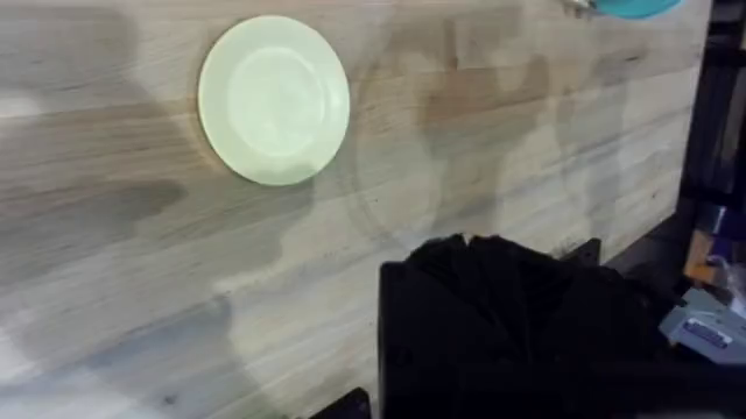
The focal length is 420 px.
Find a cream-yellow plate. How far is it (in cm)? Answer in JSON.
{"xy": [273, 100], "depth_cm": 29.9}
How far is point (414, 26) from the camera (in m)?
0.37
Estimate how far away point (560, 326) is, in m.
0.14
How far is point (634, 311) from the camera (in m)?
0.14
